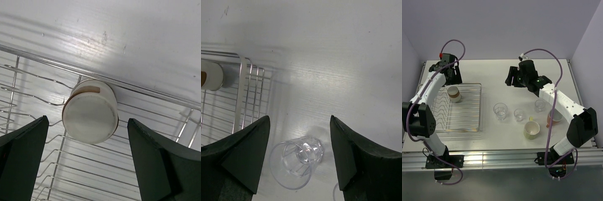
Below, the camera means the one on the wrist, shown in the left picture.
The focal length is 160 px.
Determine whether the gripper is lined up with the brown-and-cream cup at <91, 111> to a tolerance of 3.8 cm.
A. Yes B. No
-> A. Yes
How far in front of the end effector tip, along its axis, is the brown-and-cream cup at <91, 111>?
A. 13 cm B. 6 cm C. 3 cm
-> C. 3 cm
